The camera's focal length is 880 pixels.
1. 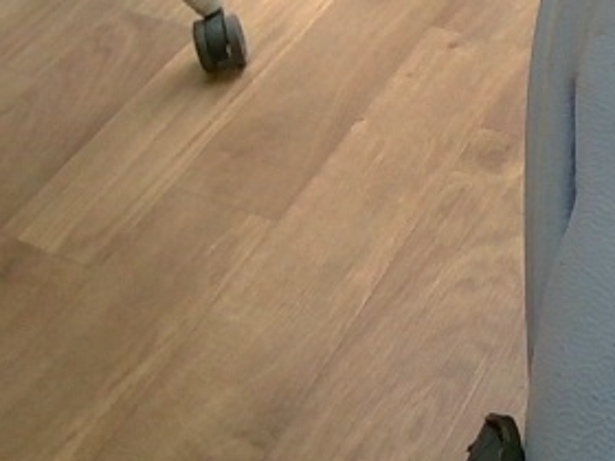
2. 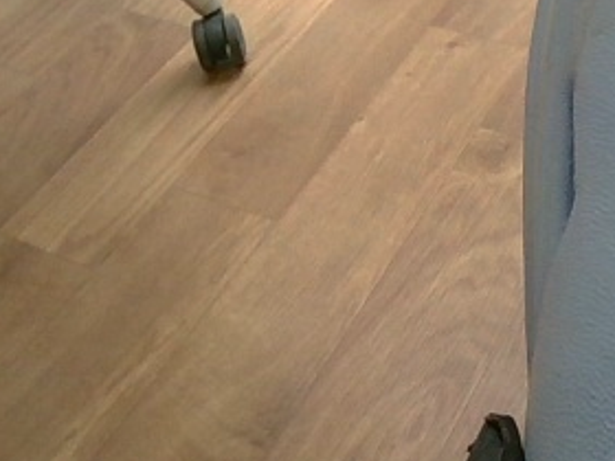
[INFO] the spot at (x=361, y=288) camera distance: 675 mm
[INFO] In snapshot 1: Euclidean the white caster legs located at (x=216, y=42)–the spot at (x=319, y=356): 364 mm
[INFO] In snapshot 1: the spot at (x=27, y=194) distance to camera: 819 mm
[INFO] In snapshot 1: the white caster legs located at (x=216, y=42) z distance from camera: 866 mm
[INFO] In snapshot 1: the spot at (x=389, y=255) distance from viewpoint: 689 mm
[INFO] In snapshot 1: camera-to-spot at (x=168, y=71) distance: 900 mm
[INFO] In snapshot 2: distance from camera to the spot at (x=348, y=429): 597 mm
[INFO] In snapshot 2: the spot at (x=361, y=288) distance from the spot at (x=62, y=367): 228 mm
